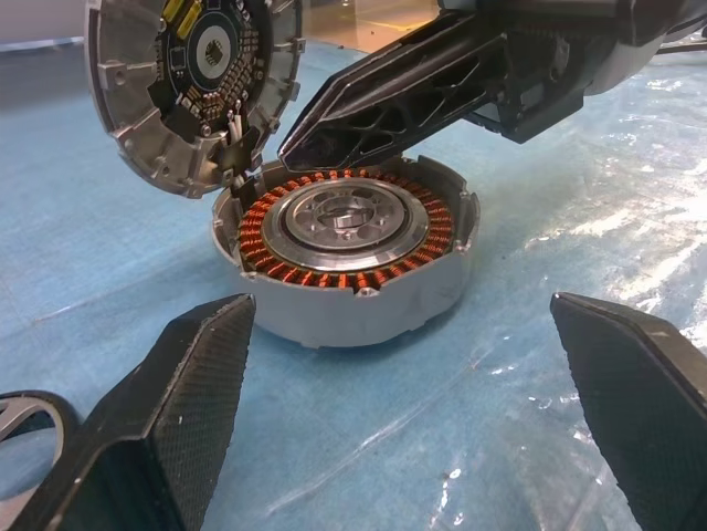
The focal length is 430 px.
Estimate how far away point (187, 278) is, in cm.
18.0
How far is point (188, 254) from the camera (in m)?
0.192
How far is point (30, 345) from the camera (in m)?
0.152
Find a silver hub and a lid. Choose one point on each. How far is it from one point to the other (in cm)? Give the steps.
Silver hub: pixel (347, 224), depth: about 15.4 cm
Lid: pixel (192, 76), depth: about 13.7 cm
Gap in the image plane: about 6.8 cm
Depth gap = 15.4 - 13.7 = 1.7 cm
Distance = sqrt(gap in the image plane^2 + depth gap^2) = sqrt(6.8^2 + 1.7^2) = 7.0 cm
